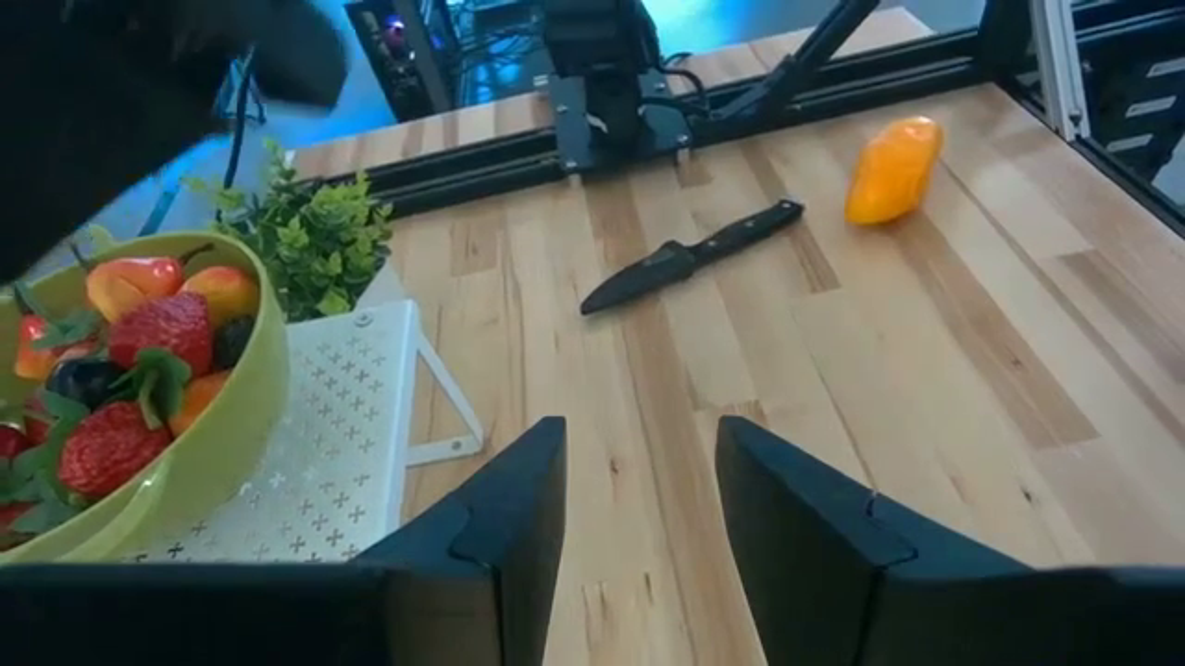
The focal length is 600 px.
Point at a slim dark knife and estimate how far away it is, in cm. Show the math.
Pixel: (676, 259)
Endpoints: (592, 293), (802, 210)
Apparent span = √((802 - 592)² + (293 - 210)²) = 226 px
True span ≈ 18.7 cm
Distance from the camera = focal length × true span / apparent span = 600 × 18.7 / 226 = 49.6 cm
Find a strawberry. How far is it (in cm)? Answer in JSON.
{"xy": [167, 324], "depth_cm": 20.7}
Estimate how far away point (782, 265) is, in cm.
47.1
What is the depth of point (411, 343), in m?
0.304
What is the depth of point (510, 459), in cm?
8.4
